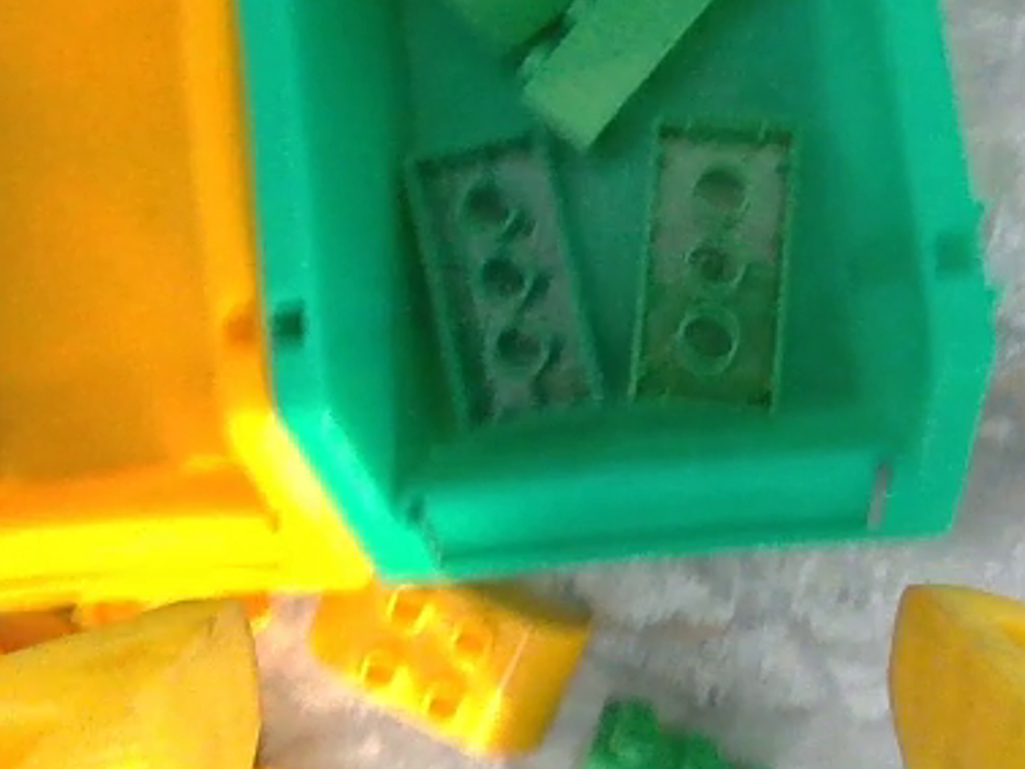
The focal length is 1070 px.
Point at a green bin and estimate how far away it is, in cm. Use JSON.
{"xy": [643, 509], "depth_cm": 21.4}
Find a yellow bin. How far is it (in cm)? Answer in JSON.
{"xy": [17, 188], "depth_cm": 27.7}
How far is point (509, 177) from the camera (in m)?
0.239
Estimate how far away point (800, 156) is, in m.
0.242
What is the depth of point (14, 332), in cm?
27.5
